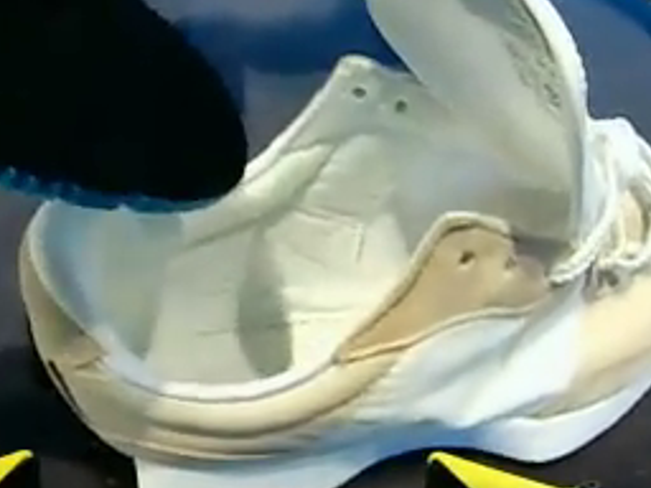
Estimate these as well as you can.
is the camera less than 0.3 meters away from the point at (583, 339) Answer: Yes.
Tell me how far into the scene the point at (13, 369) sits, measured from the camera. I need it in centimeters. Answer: 23.2 centimeters, roughly.
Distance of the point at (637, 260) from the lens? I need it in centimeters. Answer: I'd say 16.4 centimeters.
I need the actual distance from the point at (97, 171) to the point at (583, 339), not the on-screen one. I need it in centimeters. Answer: About 15.9 centimeters, straight-line.
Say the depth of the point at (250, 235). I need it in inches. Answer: Around 7.4 inches.
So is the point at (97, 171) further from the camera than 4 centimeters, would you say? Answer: Yes.
